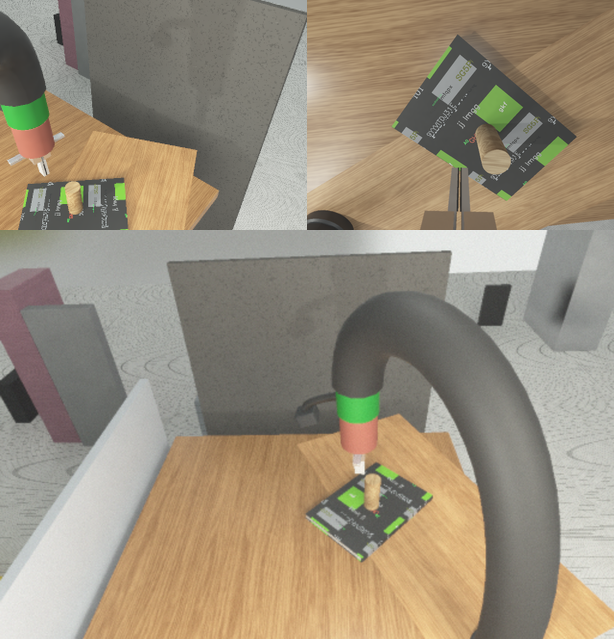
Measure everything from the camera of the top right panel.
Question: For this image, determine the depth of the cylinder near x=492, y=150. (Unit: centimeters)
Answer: 18 cm

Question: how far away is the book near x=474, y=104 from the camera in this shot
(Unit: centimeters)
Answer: 24 cm

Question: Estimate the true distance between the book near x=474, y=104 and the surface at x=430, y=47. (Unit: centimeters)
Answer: 9 cm

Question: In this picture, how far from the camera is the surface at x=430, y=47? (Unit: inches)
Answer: 9 in

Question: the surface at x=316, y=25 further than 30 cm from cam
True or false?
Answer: False

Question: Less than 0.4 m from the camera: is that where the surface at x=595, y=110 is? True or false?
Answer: True

